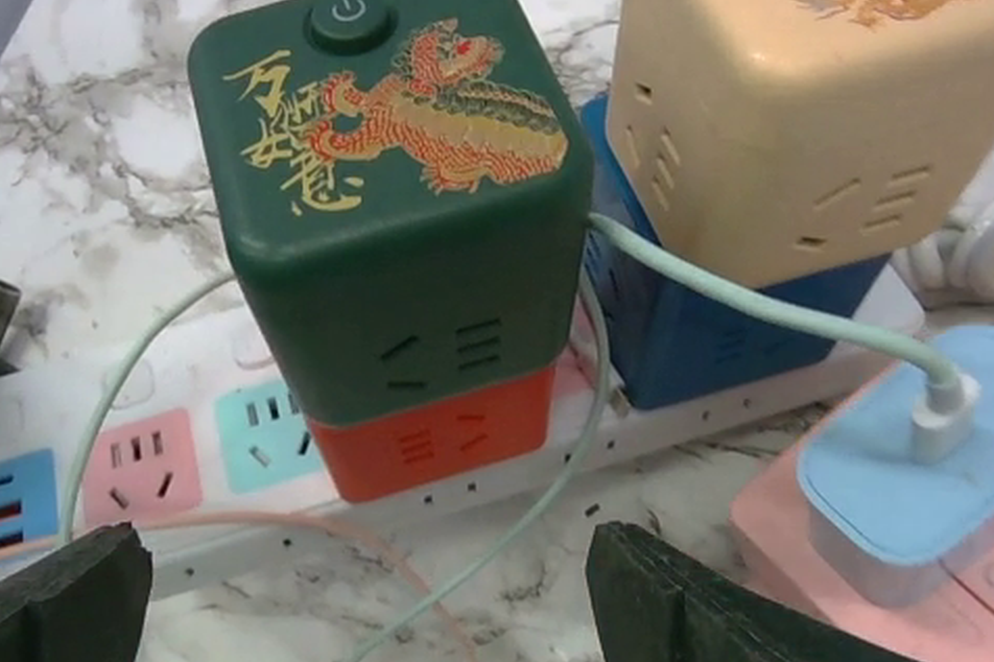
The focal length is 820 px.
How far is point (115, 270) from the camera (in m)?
0.44
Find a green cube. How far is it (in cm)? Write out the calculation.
Pixel: (401, 163)
Edges: (226, 239), (584, 139)
Span in the image = √((584 − 226)² + (239 − 139)²) = 372 px
Real span ≈ 5.3 cm
Distance from the camera = focal length × real span ÷ span in the image = 820 × 5.3 ÷ 372 = 11.7 cm
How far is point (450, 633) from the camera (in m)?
0.29
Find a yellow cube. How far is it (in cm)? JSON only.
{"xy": [819, 88], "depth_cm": 12.0}
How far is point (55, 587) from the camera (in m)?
0.11
